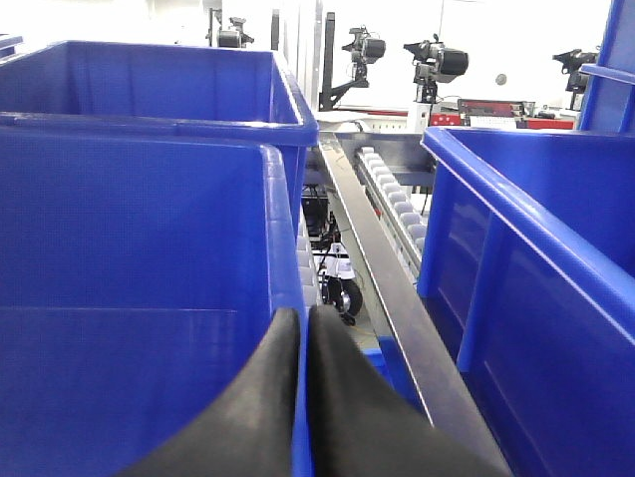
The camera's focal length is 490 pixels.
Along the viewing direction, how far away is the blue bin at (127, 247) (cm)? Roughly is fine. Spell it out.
Forty-one centimetres.
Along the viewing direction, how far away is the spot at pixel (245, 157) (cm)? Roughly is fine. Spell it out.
Thirty-nine centimetres.
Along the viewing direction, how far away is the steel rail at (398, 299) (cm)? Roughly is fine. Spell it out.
Forty-six centimetres.
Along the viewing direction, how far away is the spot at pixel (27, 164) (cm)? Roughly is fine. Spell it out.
Thirty-seven centimetres.
